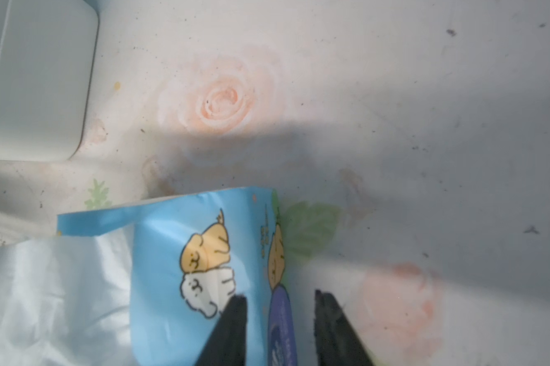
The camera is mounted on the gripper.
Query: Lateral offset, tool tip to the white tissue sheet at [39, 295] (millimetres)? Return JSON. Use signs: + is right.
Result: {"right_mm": -82}
